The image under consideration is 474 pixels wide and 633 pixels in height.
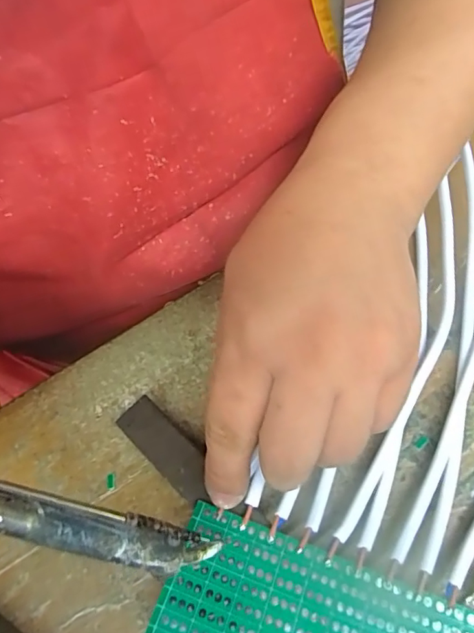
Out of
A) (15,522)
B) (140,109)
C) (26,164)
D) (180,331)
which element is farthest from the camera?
(180,331)

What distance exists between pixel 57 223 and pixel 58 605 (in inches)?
6.85

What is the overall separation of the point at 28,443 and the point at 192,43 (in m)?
0.205

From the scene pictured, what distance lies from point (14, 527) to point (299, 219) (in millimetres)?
146

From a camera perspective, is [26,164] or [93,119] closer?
[93,119]

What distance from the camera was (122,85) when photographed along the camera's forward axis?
181 millimetres

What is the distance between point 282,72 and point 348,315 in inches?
5.20

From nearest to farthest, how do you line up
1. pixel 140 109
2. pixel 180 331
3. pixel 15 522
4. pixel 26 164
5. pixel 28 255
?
pixel 15 522 → pixel 140 109 → pixel 26 164 → pixel 28 255 → pixel 180 331

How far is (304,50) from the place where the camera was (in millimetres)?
227

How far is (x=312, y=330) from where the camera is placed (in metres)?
0.161

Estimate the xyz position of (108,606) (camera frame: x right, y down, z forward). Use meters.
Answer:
(-0.057, 0.131, 0.221)

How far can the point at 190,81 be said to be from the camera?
7.71 inches

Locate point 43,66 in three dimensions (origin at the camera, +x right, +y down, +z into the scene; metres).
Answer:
(-0.072, -0.094, 0.184)

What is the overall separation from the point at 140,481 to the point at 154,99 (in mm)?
175

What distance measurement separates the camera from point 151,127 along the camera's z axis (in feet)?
0.639

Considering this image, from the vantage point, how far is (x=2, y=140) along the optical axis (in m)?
0.204

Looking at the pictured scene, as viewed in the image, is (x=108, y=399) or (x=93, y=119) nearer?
(x=93, y=119)

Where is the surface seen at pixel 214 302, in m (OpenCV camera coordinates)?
(-0.012, -0.008, 0.277)

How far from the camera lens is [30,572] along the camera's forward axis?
0.753ft

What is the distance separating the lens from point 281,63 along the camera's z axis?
22.2 cm

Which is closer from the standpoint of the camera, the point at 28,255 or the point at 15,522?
the point at 15,522

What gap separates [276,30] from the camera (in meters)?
0.209

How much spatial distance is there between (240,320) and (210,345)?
9.9cm
